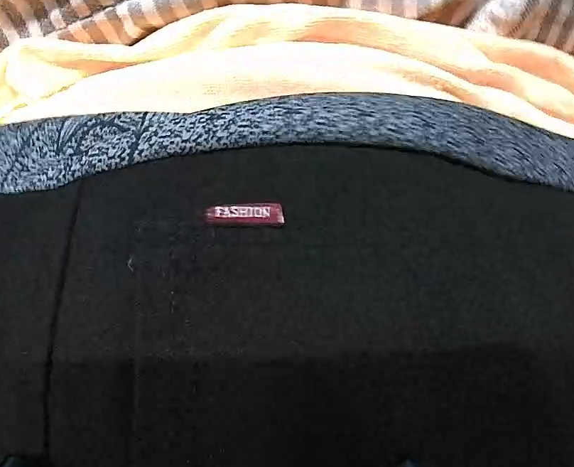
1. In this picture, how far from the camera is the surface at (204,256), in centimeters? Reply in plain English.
Looks like 12.1 cm.
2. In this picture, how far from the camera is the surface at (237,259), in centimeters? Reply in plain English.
Looks like 12.2 cm.
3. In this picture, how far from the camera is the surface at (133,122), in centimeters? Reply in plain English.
Looks like 14.6 cm.
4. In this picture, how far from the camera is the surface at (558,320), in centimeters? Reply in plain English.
Looks like 12.7 cm.
